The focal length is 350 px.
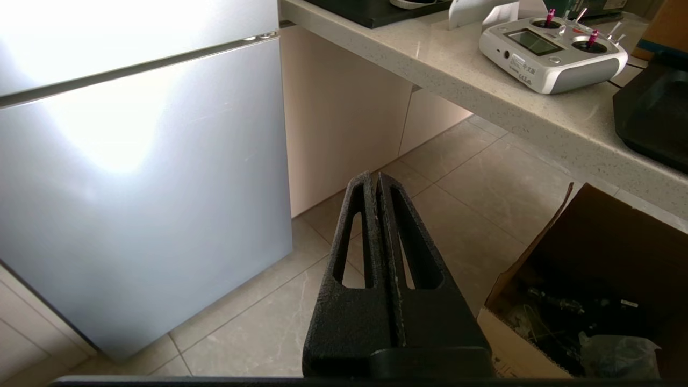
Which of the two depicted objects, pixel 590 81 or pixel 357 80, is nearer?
pixel 590 81

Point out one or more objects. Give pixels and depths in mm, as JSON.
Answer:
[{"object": "bottom fridge panel", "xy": [145, 204], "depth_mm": 755}, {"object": "open cardboard box", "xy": [586, 279], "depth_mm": 1213}]

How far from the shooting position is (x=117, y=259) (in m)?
0.78

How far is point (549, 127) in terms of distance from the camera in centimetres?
47.1

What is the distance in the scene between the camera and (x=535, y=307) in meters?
1.18

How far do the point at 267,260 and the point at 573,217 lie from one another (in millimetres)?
1025

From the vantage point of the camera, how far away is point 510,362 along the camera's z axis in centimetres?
91.6

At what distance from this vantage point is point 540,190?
1.64 metres

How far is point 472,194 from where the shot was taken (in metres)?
1.58

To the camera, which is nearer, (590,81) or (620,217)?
(590,81)

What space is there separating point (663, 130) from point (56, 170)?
93.0cm

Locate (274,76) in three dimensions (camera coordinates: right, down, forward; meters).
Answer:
(-0.164, -0.258, 0.804)

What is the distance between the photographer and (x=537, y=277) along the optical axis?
1.25 meters

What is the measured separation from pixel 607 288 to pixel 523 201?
1.619ft

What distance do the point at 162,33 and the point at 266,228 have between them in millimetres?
633

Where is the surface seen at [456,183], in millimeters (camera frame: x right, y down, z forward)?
(506, -26, 1624)

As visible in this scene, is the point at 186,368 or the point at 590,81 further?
the point at 186,368

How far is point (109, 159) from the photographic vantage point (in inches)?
25.68
